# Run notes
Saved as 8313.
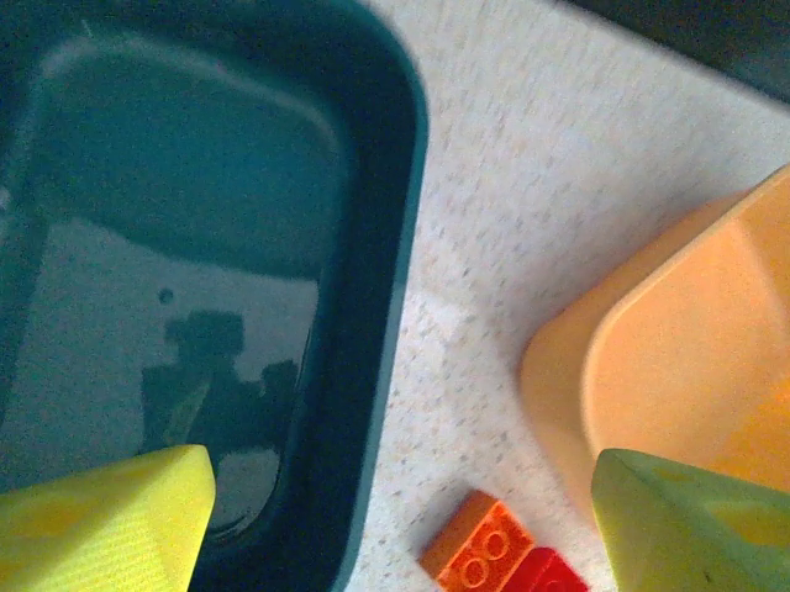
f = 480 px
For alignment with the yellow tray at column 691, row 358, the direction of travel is right.
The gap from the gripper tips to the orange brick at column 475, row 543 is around 16.4 centimetres.
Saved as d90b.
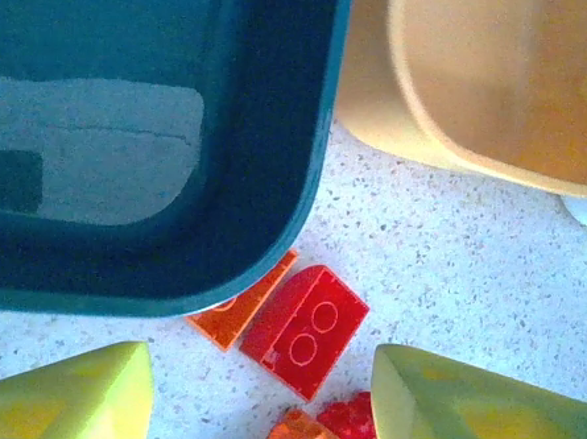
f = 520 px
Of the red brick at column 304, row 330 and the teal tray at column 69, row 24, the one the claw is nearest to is the red brick.
